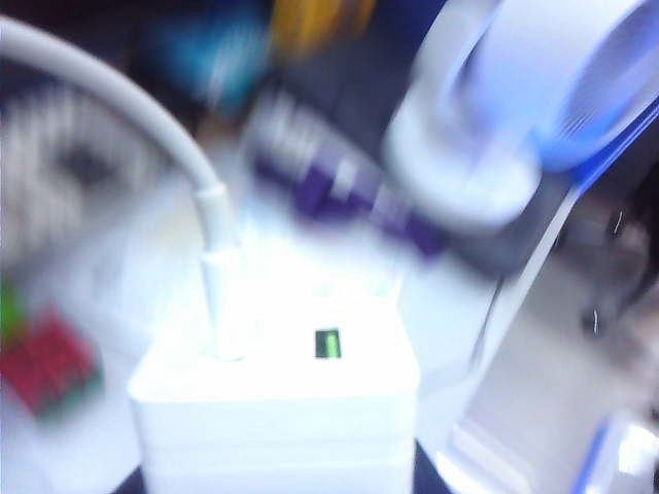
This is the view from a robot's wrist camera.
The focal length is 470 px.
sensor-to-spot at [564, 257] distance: 72.1 inches
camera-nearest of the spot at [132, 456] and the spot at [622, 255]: the spot at [132, 456]
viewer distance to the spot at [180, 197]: 20.9 inches
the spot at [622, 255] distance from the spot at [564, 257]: 12.0 inches
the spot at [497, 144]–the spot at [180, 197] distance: 15.0 inches
